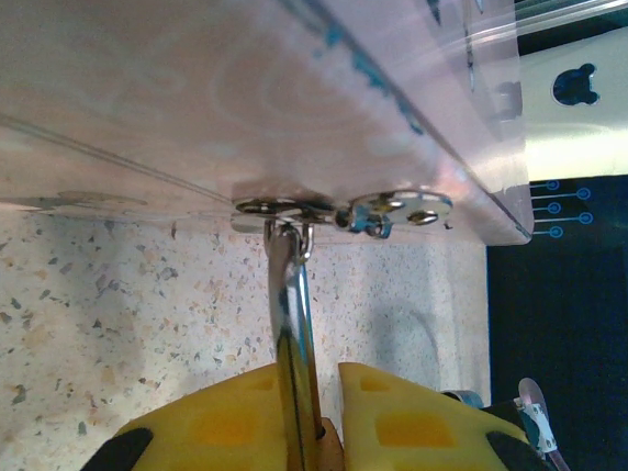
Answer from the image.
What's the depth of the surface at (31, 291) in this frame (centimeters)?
~9 centimeters

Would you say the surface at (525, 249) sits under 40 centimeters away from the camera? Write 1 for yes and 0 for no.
0

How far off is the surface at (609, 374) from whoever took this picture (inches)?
~22 inches

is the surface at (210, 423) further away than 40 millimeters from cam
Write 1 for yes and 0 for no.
1

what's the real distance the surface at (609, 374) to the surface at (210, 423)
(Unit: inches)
~26 inches

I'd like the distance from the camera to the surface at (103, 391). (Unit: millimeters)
~101 millimeters

